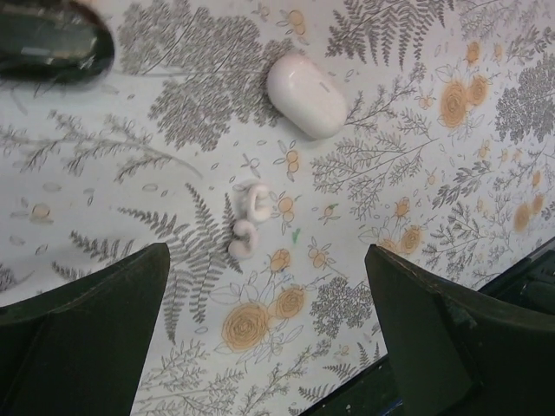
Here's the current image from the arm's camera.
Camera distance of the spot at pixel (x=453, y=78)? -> Approx. 32.9 centimetres.
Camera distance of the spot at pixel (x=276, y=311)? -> Approx. 27.4 centimetres.
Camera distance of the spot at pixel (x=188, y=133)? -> Approx. 21.4 centimetres.
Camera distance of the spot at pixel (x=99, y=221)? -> Approx. 19.8 centimetres.
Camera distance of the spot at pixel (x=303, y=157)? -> Approx. 26.0 centimetres.
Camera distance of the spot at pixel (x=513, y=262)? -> Approx. 46.1 centimetres.
